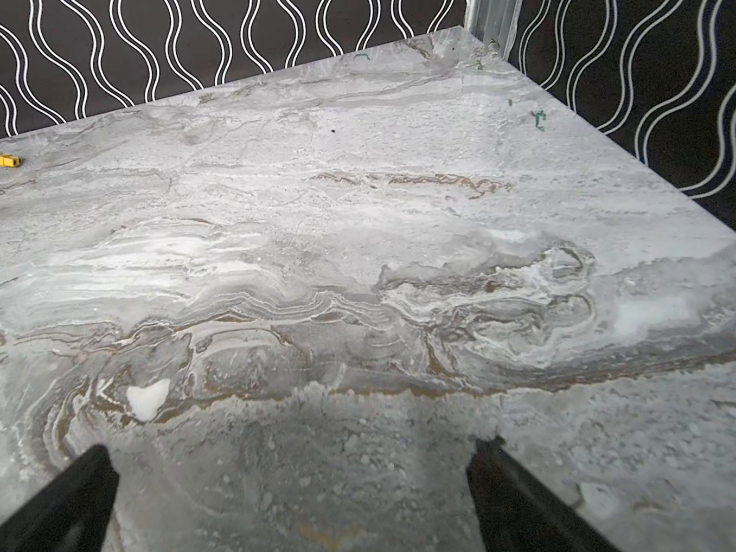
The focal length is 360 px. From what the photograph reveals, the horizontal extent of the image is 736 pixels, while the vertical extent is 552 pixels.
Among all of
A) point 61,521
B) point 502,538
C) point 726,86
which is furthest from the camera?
point 726,86

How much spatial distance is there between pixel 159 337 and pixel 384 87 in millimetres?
274

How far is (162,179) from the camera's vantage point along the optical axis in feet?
0.843

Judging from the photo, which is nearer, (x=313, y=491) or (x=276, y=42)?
(x=313, y=491)

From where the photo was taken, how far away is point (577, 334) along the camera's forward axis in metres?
0.185

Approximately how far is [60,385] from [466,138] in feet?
0.958

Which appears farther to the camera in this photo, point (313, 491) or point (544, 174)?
point (544, 174)

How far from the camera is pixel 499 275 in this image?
20.3 cm

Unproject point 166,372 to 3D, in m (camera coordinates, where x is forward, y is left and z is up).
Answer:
(0.165, 0.099, -0.044)

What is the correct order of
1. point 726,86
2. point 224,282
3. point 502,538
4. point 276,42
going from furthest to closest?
1. point 276,42
2. point 726,86
3. point 224,282
4. point 502,538

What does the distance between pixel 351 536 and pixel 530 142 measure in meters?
0.248

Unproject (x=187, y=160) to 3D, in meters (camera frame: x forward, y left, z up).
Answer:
(0.272, 0.148, 0.089)

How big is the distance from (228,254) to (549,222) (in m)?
0.186

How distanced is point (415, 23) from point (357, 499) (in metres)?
0.430

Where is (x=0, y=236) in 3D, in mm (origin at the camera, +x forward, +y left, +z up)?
(221, 273, 27)

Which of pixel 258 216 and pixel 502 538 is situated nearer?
pixel 502 538

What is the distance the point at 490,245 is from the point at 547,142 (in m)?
0.103

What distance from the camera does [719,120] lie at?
9.15 inches

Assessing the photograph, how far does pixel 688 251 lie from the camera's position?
215 millimetres

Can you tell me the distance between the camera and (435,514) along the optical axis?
0.457 feet

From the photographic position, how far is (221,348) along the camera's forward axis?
0.568ft

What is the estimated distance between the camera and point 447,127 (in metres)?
0.289

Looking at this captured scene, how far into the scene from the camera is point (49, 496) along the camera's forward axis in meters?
0.065
